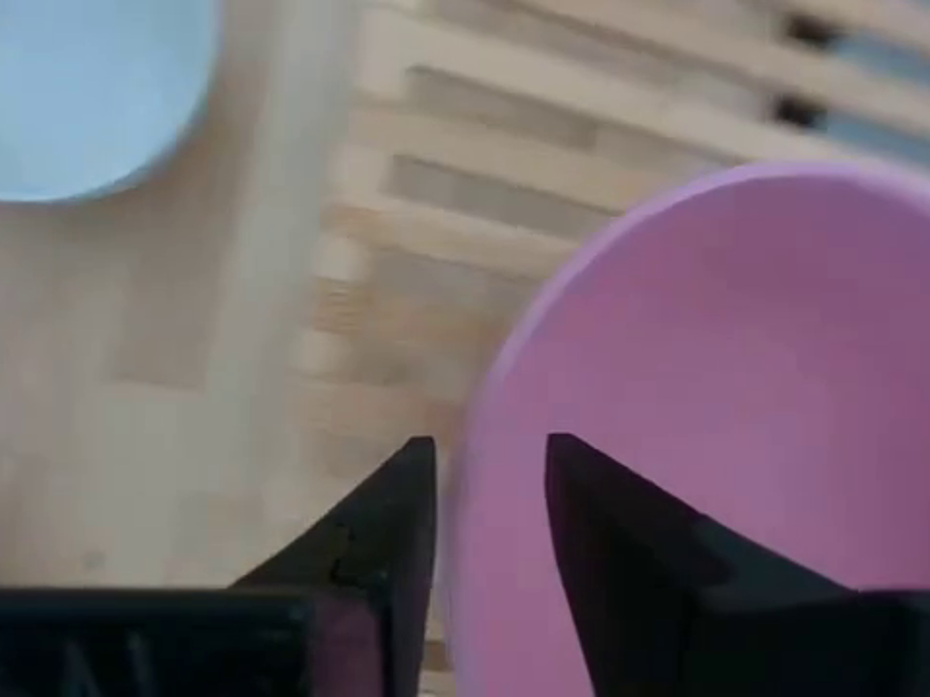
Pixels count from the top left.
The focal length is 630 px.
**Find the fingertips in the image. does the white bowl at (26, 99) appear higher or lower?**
higher

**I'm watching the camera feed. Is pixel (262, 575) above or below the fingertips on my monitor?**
below

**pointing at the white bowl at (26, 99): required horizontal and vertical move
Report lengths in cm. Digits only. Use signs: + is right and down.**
-19.9, -6.5

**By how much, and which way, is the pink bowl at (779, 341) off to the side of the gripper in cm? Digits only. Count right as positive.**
7.5

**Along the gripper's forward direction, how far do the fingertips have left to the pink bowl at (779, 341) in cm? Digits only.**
4.8

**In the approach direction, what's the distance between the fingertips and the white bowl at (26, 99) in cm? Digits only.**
21.7

